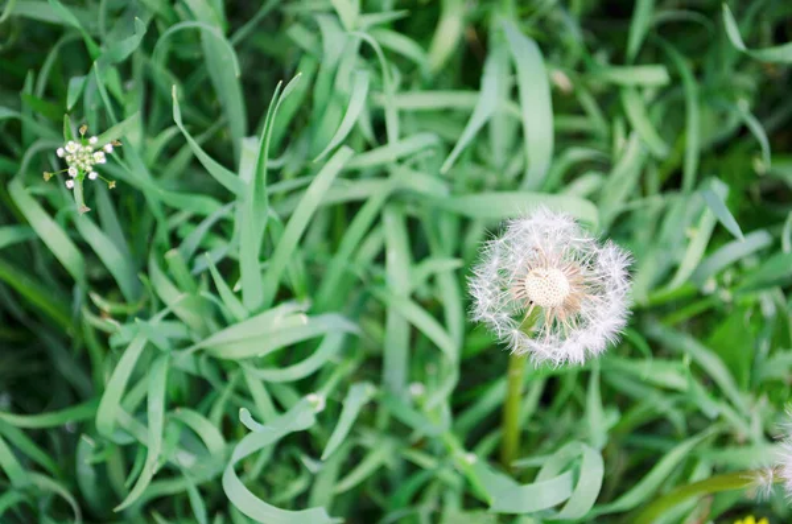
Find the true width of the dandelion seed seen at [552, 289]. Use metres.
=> 0.042
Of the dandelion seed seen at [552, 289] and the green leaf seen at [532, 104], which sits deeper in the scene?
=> green leaf
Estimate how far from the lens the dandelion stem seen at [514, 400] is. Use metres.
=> 0.386
